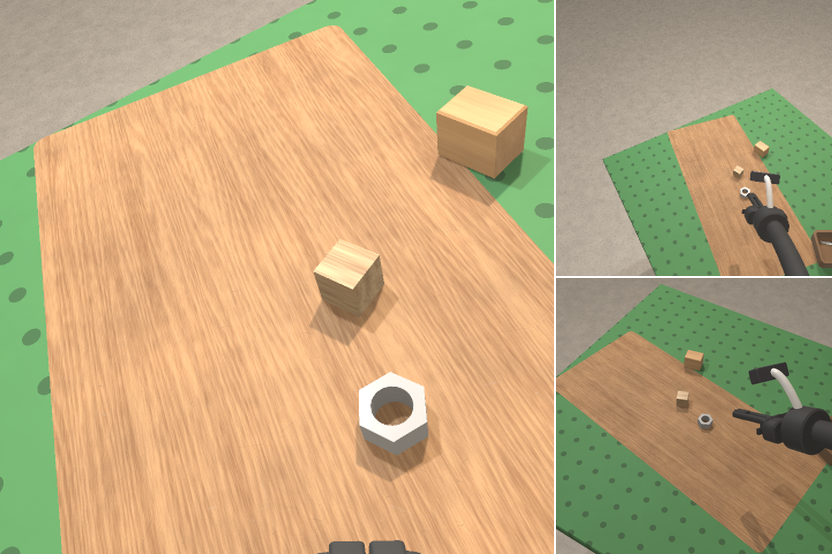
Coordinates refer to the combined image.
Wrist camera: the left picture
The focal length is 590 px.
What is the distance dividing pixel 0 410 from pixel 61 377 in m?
0.040

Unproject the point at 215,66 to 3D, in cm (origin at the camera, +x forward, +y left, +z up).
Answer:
(55.4, 5.8, 19.7)

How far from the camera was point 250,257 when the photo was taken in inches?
15.37

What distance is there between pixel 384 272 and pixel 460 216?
2.52 inches

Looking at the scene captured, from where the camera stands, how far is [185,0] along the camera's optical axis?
2590mm

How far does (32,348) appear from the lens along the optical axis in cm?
38.9

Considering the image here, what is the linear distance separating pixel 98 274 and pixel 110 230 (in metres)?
0.042

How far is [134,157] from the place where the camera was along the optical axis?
0.493 m

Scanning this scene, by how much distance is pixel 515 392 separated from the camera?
289 mm

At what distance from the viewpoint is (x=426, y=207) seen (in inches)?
14.97

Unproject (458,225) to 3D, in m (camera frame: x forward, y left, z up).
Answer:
(0.364, -0.114, 0.032)

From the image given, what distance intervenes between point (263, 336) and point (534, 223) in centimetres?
17.9

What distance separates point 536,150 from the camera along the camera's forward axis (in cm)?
38.8

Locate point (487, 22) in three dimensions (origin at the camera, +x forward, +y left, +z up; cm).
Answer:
(49.4, -18.0, 21.8)

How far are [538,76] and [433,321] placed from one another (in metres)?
0.234

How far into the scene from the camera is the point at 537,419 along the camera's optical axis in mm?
278

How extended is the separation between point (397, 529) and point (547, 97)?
32.2 centimetres

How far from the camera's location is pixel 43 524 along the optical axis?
1.017ft
